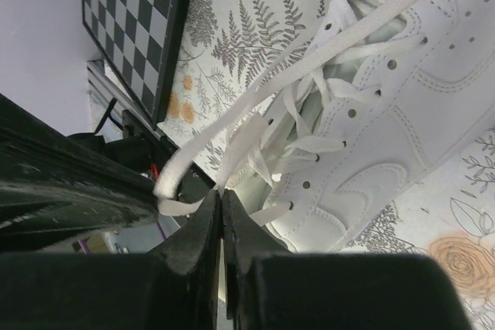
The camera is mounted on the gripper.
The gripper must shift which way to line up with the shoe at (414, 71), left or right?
Right.

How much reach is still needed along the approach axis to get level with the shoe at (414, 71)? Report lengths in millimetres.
33 millimetres.

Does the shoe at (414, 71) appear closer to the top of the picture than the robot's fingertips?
Yes.

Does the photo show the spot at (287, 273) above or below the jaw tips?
Below.

